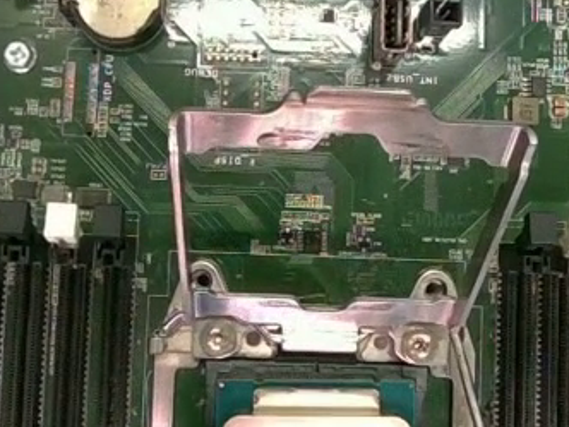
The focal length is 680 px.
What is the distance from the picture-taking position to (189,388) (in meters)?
0.16

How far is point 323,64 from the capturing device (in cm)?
16.5

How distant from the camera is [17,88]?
162 millimetres

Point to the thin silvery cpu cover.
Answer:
[357, 127]

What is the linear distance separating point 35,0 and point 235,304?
8.8 cm

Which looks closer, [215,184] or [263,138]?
[263,138]

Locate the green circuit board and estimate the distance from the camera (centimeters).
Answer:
(242,0), 16.5 centimeters

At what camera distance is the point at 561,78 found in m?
0.17

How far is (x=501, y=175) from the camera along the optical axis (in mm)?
166

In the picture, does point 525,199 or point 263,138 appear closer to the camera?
point 263,138

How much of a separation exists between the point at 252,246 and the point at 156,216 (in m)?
0.02

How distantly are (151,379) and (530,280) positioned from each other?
9.2 centimetres

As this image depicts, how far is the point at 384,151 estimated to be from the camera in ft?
0.54

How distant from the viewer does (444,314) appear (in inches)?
6.19

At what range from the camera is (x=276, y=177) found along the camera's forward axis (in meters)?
0.16

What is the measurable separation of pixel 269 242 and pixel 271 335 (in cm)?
2.2

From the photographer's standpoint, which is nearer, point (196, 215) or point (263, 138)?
point (263, 138)

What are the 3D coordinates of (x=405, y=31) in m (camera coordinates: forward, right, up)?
(0.156, 0.028, 0.042)

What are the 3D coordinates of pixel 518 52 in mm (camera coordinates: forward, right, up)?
(168, 58, 40)
